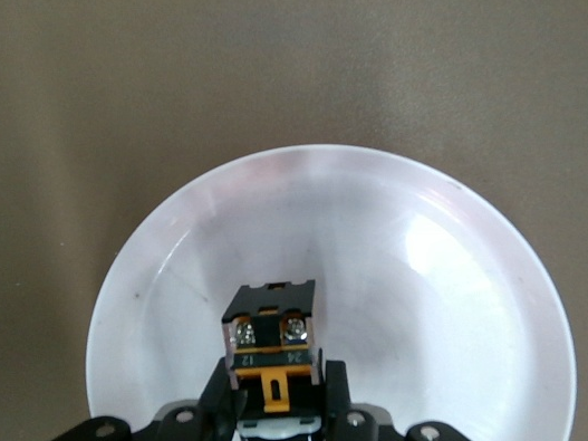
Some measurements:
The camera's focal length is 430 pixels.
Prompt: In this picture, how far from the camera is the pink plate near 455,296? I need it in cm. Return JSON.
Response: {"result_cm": 16.1}

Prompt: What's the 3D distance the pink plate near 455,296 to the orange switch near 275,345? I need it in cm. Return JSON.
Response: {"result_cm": 7.4}

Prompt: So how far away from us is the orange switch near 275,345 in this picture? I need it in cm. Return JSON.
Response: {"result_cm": 13.3}

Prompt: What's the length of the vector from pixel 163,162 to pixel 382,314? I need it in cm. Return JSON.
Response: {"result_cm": 10.6}

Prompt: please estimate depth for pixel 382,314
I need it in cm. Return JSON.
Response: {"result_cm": 16.6}

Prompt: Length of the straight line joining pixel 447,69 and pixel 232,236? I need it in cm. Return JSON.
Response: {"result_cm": 10.2}

